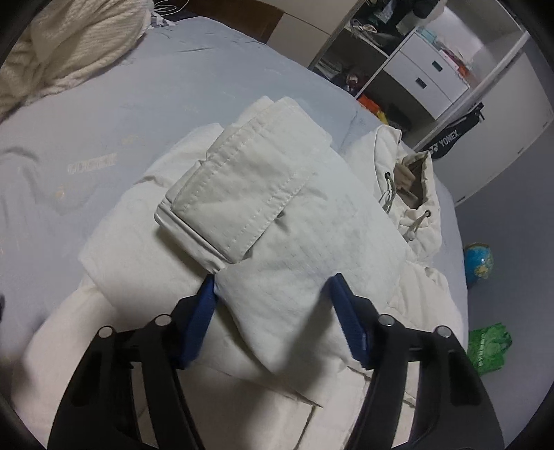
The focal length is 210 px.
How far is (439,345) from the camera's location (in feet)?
0.168

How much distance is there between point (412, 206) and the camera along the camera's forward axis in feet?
0.990

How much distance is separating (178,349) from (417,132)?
176.7cm

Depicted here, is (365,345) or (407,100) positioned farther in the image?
(407,100)

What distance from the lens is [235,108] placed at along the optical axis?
35.4cm

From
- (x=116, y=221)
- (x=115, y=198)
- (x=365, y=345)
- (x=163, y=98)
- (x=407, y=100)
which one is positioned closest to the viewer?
(x=365, y=345)

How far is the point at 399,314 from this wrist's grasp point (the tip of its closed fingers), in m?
0.192

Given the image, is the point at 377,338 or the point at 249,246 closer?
the point at 377,338

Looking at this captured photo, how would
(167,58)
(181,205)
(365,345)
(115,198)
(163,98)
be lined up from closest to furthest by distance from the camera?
1. (365,345)
2. (181,205)
3. (115,198)
4. (163,98)
5. (167,58)

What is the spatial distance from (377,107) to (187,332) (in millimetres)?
1724

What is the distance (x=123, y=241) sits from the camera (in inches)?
4.86

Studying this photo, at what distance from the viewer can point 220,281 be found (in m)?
0.105

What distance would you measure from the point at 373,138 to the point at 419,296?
10.41 inches

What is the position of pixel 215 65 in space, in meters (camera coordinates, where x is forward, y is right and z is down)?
(0.429, -0.158, -0.426)

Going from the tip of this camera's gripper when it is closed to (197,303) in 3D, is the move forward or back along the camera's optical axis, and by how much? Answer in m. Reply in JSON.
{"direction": "back", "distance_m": 0.047}

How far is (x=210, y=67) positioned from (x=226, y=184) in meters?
0.510

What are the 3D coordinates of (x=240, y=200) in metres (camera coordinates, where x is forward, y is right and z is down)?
(0.108, -0.018, -0.013)

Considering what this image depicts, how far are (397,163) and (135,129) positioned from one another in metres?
0.483

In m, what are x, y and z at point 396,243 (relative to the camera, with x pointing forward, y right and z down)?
(0.158, 0.102, 0.015)

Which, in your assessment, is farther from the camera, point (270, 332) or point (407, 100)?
point (407, 100)

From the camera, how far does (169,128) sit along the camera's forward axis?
0.851 ft

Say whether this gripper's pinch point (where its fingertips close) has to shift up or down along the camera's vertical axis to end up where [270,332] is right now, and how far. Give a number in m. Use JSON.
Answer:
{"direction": "down", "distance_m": 0.023}

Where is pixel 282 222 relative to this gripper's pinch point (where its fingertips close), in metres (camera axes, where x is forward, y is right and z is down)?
(-0.016, 0.002, -0.038)

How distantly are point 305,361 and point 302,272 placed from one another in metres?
0.057

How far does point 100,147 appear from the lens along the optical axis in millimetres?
193

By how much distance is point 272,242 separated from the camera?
0.112 m

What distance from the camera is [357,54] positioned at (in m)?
1.183
